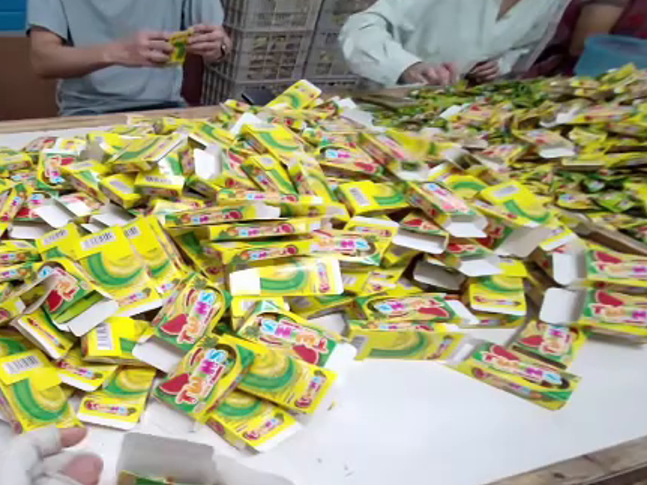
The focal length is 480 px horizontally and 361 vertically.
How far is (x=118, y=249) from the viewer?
448 mm

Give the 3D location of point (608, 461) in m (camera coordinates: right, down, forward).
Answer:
(0.228, 0.243, 0.451)

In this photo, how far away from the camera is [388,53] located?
4.432 ft

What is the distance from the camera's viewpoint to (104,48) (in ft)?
3.738

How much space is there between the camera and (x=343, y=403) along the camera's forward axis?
44.2cm

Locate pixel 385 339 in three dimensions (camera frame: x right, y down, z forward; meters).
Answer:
(0.063, 0.134, 0.531)

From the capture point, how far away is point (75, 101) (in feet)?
4.551

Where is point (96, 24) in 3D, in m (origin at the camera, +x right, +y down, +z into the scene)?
(-0.553, -0.701, 1.246)

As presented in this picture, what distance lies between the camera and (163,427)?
0.380 m

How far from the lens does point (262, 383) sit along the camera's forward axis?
41.1 cm

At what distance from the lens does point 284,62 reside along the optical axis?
9.653 feet

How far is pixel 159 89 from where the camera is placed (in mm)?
1420
